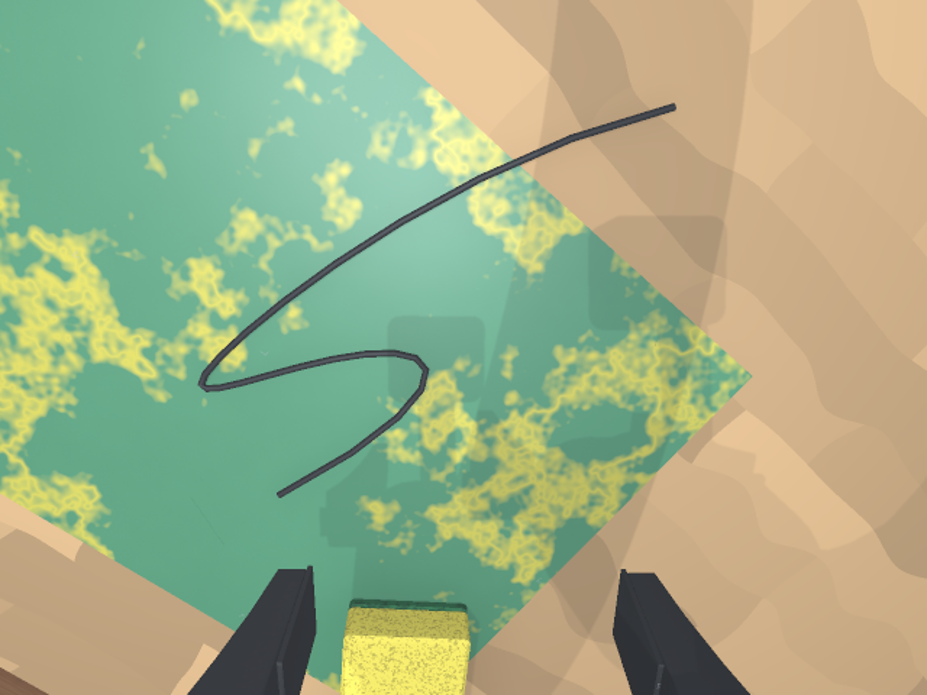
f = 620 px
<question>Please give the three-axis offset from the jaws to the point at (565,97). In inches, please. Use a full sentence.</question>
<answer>My fingers reach the point at (565,97) once I move 1.9 inches right, 3.7 inches up and 8.1 inches forward.</answer>
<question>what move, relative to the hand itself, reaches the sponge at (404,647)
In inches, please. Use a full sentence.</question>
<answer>The TCP reaches the sponge at (404,647) after a tool-frame translation of 1.1 inches left, 6.7 inches down and 6.3 inches forward.</answer>
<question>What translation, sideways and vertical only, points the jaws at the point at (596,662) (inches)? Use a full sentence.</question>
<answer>Before approaching the point at (596,662), the arm must first move 3.2 inches right and 8.5 inches down.</answer>
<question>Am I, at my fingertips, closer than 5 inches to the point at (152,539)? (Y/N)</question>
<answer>N.</answer>
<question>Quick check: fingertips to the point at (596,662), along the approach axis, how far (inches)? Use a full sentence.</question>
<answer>The gripper's remaining advance to be level with the point at (596,662) is 7.7 inches.</answer>
